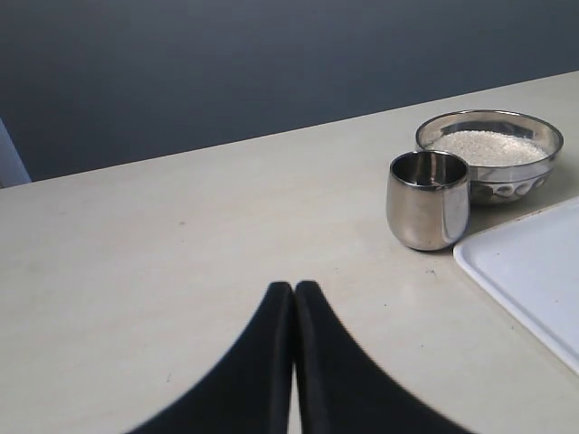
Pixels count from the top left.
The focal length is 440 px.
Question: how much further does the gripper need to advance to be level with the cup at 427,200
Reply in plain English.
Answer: Projected onto the approach axis, the distance from the fingertips to the cup at 427,200 comes to 27.4 centimetres.

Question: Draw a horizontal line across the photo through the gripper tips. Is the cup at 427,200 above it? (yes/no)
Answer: Yes.

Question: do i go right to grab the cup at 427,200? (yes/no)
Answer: yes

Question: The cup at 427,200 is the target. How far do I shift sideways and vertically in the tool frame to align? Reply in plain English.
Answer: The alignment correction needed for the cup at 427,200 in gripper coordinates is 12.4 centimetres right and 7.2 centimetres down.

